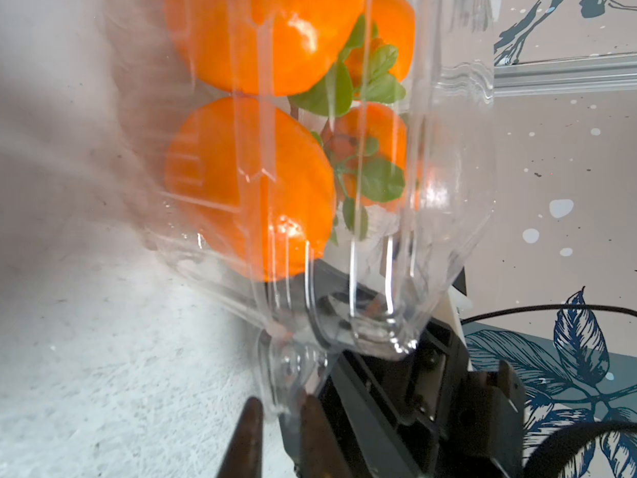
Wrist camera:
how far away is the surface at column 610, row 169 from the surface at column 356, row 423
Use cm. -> 67.3 cm
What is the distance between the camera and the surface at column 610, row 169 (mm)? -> 603 mm
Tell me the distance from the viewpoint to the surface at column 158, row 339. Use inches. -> 5.3 in
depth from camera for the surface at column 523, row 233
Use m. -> 0.633 m
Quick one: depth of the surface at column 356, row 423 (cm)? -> 13.2 cm
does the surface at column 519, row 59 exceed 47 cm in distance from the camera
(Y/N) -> Y
